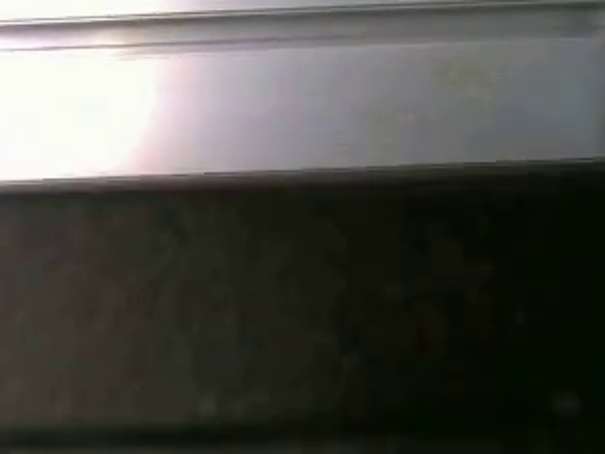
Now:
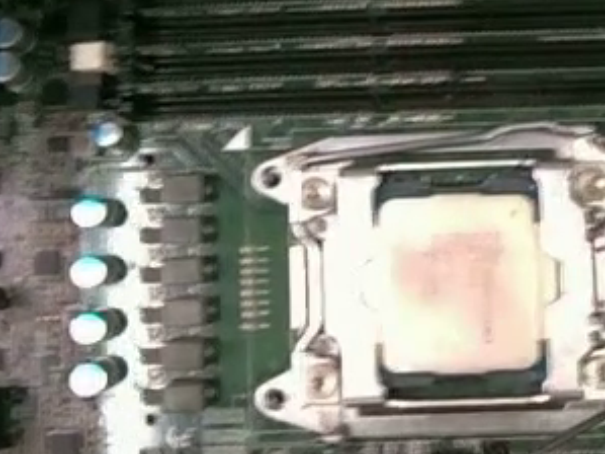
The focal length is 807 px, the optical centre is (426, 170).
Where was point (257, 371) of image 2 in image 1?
out of view
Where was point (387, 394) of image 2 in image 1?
out of view
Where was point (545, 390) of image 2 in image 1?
out of view
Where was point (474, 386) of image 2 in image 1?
out of view
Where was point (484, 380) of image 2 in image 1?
out of view
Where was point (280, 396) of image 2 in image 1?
out of view
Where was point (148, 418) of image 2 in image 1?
out of view
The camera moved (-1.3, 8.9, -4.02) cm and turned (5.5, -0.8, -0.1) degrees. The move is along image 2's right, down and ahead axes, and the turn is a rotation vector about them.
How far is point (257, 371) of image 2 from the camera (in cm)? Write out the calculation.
Same point in image 1: out of view, so can't triangulate
Depth ≈ 20.3 cm
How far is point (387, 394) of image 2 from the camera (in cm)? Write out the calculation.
Same point in image 1: out of view, so can't triangulate
Depth ≈ 19.9 cm
